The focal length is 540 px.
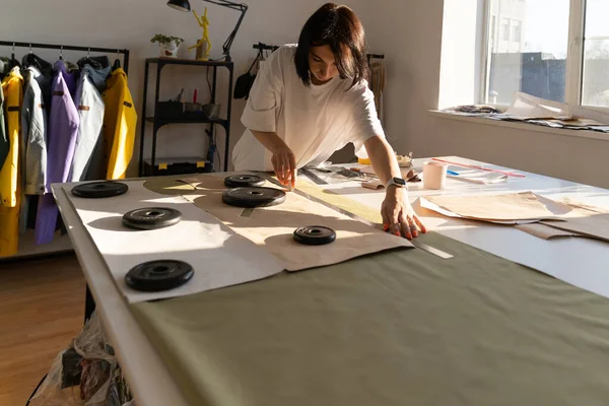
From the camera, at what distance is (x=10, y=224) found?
270 centimetres

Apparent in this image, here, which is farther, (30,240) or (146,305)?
(30,240)

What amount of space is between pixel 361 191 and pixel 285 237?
58 centimetres

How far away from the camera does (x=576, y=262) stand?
1.08 meters

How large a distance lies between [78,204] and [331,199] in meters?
0.66

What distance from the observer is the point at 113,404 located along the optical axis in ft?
3.76

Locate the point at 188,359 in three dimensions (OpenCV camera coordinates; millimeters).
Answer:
(-143, 193, 663)

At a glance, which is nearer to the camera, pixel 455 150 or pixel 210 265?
pixel 210 265

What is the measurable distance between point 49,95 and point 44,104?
2.0 inches

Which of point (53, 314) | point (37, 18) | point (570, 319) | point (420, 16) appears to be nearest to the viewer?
point (570, 319)

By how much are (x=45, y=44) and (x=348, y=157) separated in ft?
6.83

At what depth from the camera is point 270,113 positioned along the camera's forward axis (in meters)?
1.78

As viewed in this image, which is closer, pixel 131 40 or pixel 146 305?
pixel 146 305

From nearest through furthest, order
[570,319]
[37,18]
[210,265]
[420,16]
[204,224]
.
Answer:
[570,319], [210,265], [204,224], [37,18], [420,16]

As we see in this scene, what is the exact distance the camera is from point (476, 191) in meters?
1.70

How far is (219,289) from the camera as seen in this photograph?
0.88 m

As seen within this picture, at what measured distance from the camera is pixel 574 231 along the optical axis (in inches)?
49.6

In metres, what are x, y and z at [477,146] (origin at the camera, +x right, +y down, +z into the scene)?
(1.04, -0.34, 3.24)

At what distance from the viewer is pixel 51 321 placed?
7.98 ft

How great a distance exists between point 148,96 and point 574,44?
97.4 inches

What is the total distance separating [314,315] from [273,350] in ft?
0.39

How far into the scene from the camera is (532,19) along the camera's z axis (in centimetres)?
322

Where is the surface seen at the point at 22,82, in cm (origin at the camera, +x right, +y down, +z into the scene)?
(-141, -60, 270)
